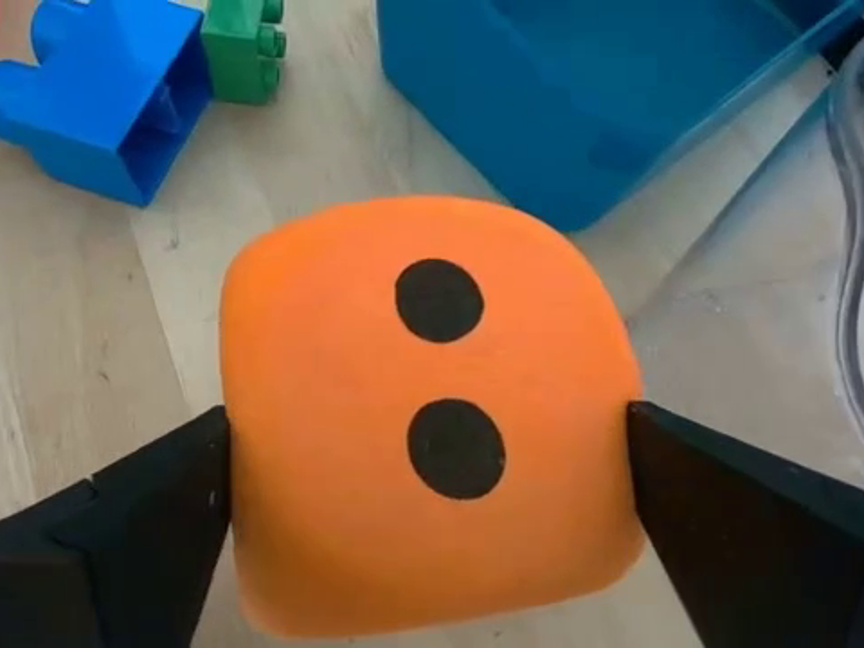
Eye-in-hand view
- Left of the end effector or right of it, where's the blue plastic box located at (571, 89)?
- Easy: right.
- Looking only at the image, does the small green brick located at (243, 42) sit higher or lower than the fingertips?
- In the image, the small green brick located at (243, 42) appears higher than the fingertips.
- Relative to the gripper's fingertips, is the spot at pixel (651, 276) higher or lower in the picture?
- In the picture, the spot at pixel (651, 276) appears higher than the gripper's fingertips.
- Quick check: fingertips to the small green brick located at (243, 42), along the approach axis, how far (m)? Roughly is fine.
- 0.12 m more.
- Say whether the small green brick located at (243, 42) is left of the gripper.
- yes
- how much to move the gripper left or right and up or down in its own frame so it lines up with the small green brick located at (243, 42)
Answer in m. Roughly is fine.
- It's 0.05 m left and 0.08 m up in the gripper's frame.
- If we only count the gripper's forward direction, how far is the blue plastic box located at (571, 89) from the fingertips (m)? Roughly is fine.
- Something like 0.07 m.
